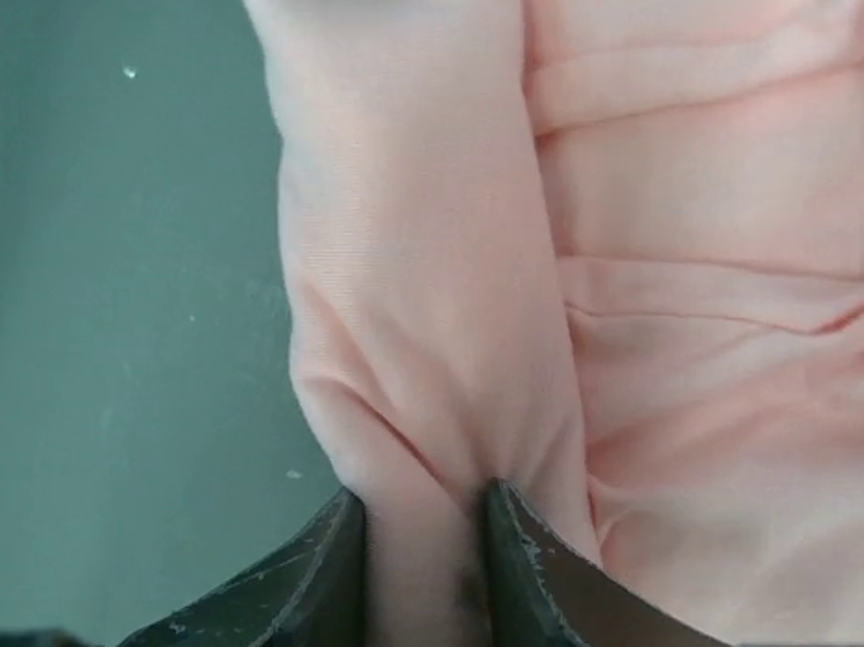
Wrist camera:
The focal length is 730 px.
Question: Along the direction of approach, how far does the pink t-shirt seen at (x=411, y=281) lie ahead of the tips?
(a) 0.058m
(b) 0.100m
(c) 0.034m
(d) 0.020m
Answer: (d) 0.020m

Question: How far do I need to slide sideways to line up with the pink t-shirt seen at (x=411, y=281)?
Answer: left 0.003m

